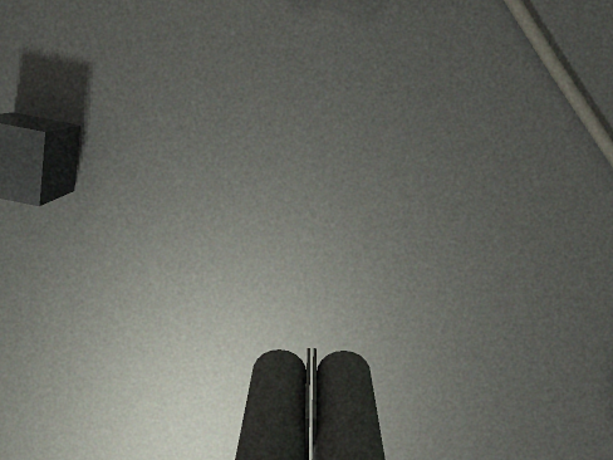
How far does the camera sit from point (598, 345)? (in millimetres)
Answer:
Depth: 246 mm.
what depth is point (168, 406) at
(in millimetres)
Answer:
Point (168, 406) sits about 267 mm away.
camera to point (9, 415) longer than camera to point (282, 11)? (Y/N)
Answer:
Y
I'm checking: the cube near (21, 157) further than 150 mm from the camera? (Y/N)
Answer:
Y
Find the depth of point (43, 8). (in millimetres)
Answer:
220 mm.
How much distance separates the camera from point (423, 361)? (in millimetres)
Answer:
About 253 mm.
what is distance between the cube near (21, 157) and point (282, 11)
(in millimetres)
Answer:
Around 115 mm, point to point.
